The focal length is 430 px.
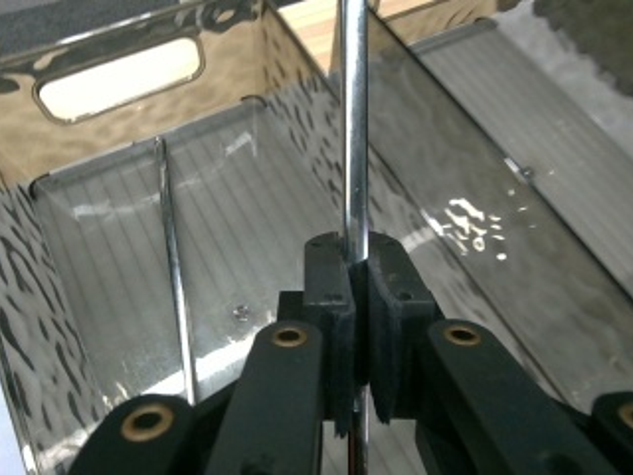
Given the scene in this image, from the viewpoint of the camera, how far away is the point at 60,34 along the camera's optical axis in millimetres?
1232

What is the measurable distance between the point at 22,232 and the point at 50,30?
4.446 feet

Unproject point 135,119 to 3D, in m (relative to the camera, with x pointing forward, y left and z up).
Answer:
(0.249, 0.105, 0.069)

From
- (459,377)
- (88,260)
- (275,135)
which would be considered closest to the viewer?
(459,377)

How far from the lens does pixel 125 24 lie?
0.670 feet

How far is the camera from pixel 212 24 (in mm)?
225

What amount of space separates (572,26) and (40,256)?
34.5 centimetres

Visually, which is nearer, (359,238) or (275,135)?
(359,238)

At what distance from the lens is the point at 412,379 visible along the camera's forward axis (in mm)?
78

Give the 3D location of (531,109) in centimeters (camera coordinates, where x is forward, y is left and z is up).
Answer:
(29.5, -14.8, 8.8)

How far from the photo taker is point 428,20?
303mm

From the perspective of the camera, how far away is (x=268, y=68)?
9.83 inches

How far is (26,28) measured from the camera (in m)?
1.229

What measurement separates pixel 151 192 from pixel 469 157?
0.172 metres

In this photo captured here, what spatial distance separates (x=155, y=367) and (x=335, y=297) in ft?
0.506

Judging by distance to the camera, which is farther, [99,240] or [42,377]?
[99,240]

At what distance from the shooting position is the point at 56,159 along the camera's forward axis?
24.1 centimetres
